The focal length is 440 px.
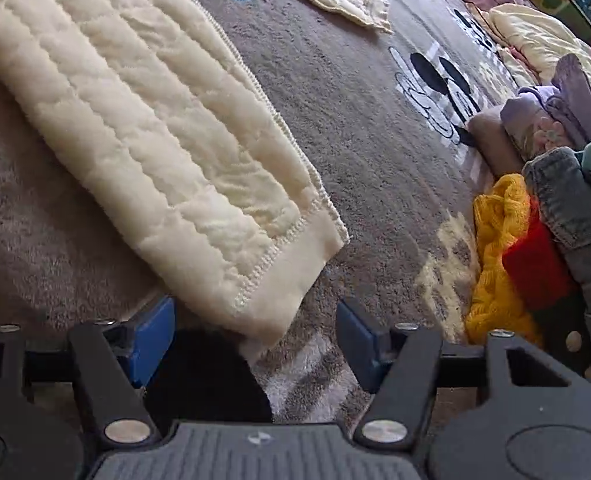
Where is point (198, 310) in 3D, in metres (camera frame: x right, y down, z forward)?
(-0.040, 0.030, 0.179)

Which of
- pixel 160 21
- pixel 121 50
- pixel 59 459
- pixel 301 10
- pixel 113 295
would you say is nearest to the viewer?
pixel 59 459

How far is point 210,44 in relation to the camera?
0.239 meters

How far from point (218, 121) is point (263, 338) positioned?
0.375ft

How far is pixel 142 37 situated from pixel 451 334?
0.268 meters

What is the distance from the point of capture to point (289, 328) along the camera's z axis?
21.3cm

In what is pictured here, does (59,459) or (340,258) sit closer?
(59,459)

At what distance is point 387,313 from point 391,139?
169mm

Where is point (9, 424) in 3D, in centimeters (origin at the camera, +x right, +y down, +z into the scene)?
(-4.2, 2.9, 5.1)

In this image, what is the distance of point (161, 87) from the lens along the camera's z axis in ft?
0.687

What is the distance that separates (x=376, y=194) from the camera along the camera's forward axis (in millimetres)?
302

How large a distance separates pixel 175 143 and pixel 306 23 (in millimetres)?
251

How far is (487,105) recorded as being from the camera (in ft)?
1.987

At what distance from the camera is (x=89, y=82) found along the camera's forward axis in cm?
18.4

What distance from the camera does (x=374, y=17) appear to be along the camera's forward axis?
46.8cm

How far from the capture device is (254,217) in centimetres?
21.0

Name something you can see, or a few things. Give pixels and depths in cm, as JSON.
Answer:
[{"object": "bed blanket", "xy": [367, 87], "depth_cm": 38.3}]

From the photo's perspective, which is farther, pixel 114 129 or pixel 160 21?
pixel 160 21
